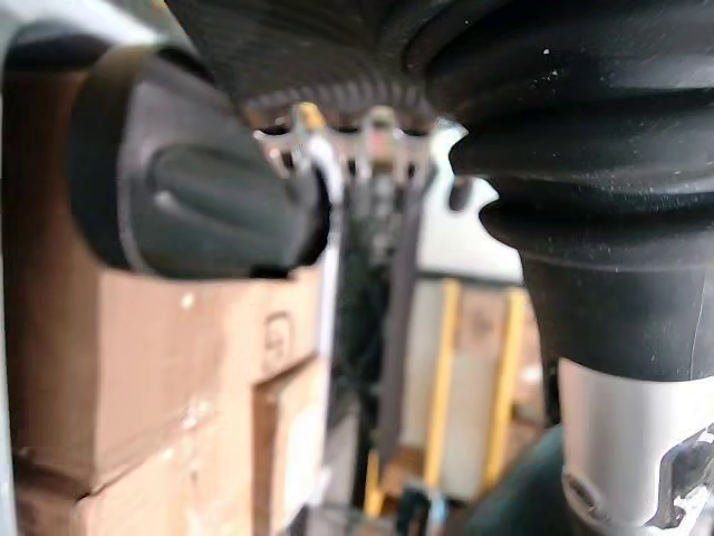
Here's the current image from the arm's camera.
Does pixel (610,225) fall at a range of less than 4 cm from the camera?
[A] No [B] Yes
[A]
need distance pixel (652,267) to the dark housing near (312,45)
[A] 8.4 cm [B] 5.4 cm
[A]
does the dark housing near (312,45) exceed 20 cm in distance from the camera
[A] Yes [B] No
[B]
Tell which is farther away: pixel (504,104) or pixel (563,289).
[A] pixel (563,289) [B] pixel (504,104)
[A]
